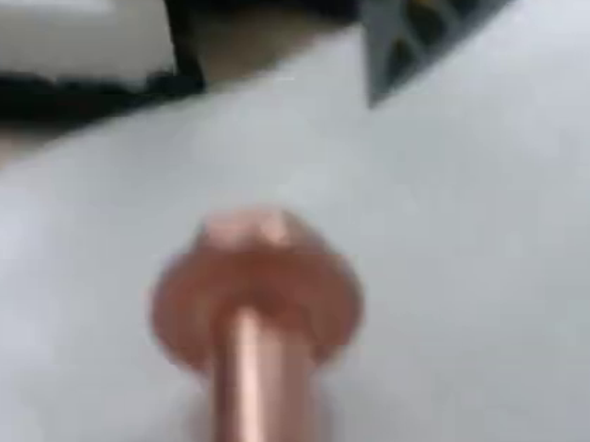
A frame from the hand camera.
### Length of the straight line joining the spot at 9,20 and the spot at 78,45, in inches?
Around 0.5 inches.

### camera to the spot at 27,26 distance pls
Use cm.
Around 13.1 centimetres.

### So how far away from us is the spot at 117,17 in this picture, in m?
Around 0.130 metres.

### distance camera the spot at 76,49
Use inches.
Around 5.3 inches.

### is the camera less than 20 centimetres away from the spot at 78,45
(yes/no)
Yes.

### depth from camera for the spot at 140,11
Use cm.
Around 13.0 centimetres.

